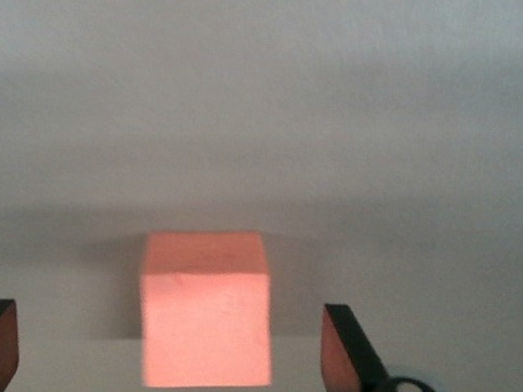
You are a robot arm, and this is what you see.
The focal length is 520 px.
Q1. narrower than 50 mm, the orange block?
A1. no

